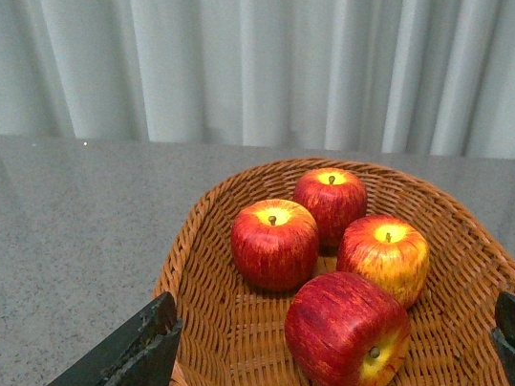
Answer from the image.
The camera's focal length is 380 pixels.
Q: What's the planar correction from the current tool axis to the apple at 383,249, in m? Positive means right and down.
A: (0.051, 0.080)
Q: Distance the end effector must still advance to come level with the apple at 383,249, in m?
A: 0.137
